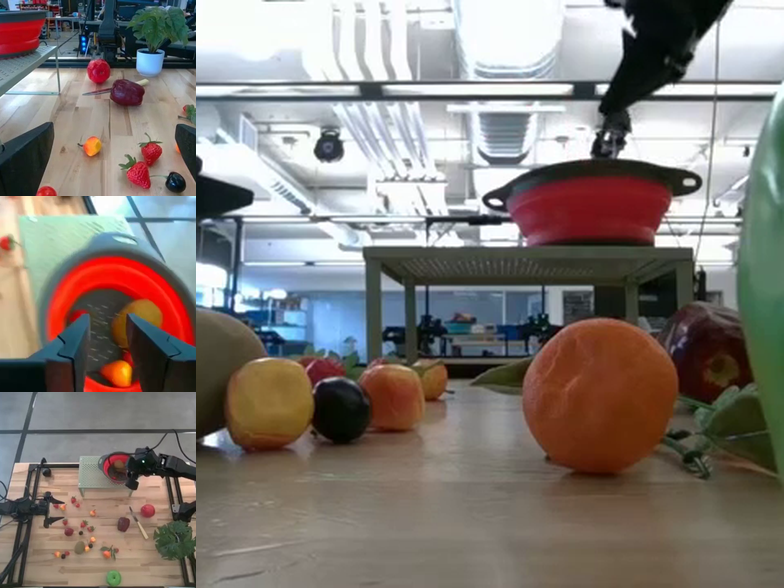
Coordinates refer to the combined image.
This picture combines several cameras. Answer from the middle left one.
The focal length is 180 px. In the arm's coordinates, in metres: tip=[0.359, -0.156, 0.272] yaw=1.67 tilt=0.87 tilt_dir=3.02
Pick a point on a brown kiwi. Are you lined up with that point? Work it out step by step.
Brown kiwi: at (147, 311)
Spot straight below the gripper: (64, 367)
Error right in the picture ~ 0.087 m
Error up in the picture ~ 0.055 m
Picture right, in the arm's axes = (cos(yaw), sin(yaw)) = (cos(1.67), sin(1.67)) = (-0.099, 0.995)
Picture up, in the arm's axes = (-sin(yaw), cos(yaw)) = (-0.995, -0.099)
Move = error right * picture right + error up * picture up = 0.087 * (-0.099, 0.995) + 0.055 * (-0.995, -0.099) = (-0.063, 0.081) m
Target = tip + move = (0.359, -0.156) + (-0.063, 0.081) = (0.296, -0.075) m
Length of the move = sqrt((-0.063)**2 + 0.081**2) = 0.103 m
Lined up (within 0.02 m)? 0.103 >= 0.02, so no
